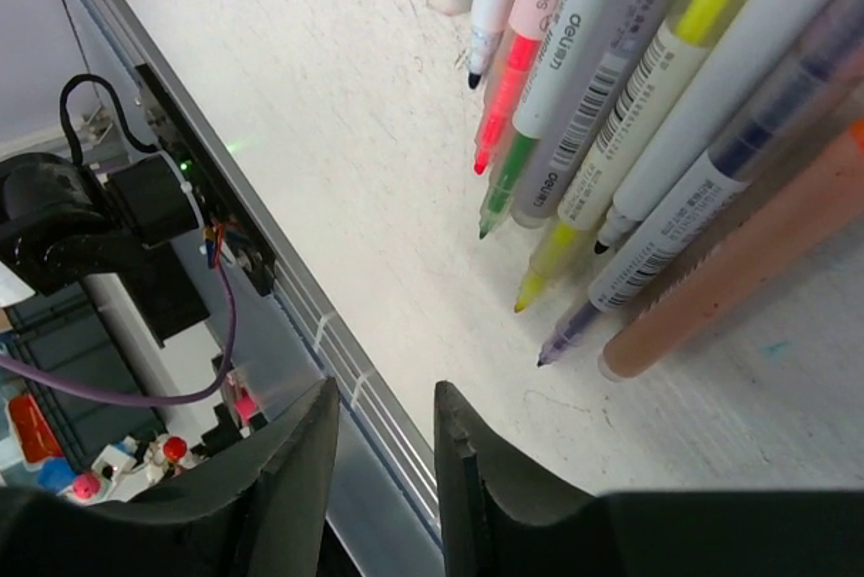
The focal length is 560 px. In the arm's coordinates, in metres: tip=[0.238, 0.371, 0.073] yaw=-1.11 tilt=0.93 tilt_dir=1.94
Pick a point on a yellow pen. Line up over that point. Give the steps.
Yellow pen: pixel (708, 3)
Where the gripper would land: (523, 310)
Gap right in the picture ≈ 0.027 m
Gap up in the picture ≈ 0.092 m
Picture right, in the arm's axes = (cos(yaw), sin(yaw)) = (cos(-1.11), sin(-1.11)) = (0.445, -0.896)
Picture up, in the arm's axes = (-sin(yaw), cos(yaw)) = (0.896, 0.445)
Move = gap right * picture right + gap up * picture up = 0.027 * (0.445, -0.896) + 0.092 * (0.896, 0.445) = (0.094, 0.017) m
Goal = tip + move = (0.238, 0.371) + (0.094, 0.017) = (0.332, 0.388) m
Distance to move = sqrt(0.094^2 + 0.017^2) = 0.096 m
Lined up to begin with (within 0.02 m)? 0.096 >= 0.02, so no
